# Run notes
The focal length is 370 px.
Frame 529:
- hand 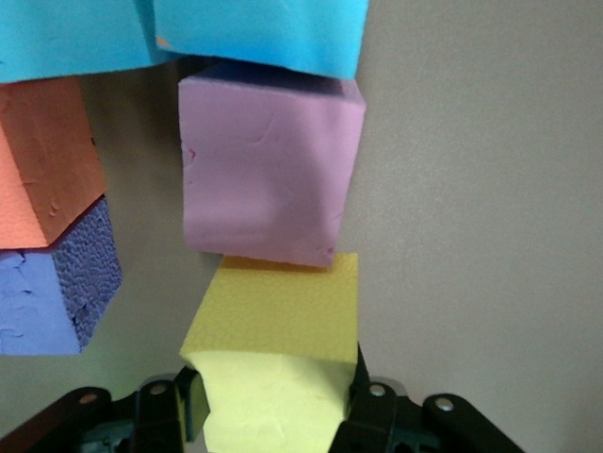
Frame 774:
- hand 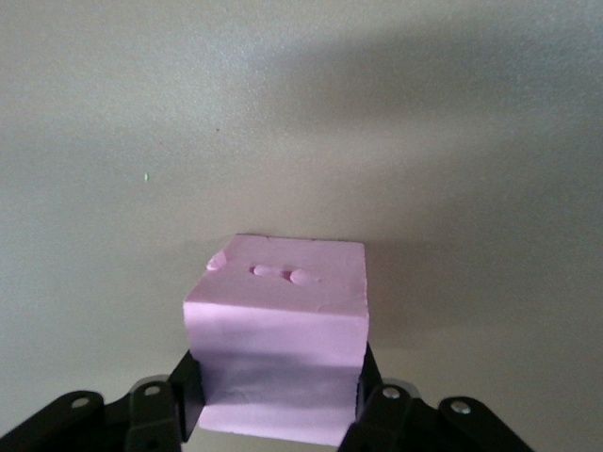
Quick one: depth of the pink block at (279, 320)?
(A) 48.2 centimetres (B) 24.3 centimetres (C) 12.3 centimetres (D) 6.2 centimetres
C
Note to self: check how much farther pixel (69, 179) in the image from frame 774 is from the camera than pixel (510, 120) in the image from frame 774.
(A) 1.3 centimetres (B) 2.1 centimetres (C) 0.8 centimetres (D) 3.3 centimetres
D
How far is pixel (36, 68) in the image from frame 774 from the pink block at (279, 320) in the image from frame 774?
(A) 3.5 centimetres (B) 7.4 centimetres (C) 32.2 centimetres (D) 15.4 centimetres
D
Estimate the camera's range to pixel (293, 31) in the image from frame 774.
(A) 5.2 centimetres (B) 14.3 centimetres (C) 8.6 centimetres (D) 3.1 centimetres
B
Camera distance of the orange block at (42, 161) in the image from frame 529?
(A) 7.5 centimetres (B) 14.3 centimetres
B
